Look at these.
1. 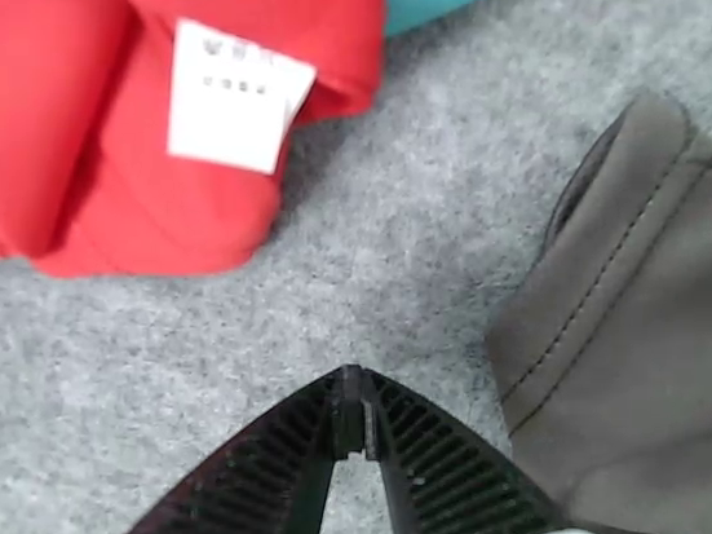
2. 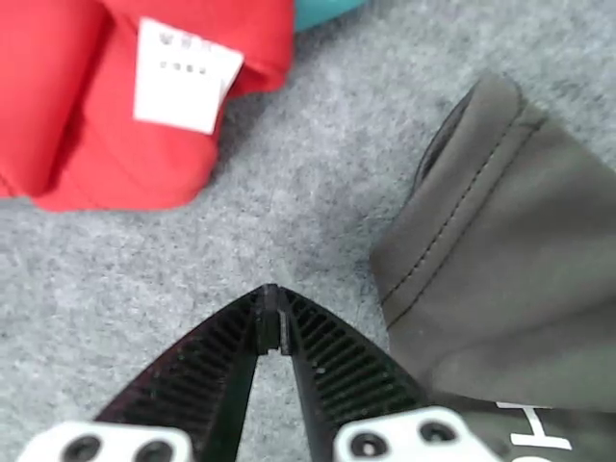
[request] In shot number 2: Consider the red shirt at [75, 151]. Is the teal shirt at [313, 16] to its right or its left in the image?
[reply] right
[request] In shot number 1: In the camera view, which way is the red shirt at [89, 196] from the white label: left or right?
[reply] left
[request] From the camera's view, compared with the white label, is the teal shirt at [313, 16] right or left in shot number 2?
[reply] right
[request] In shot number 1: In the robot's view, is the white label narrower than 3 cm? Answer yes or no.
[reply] Yes
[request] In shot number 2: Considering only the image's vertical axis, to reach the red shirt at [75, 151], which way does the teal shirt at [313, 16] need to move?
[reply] down
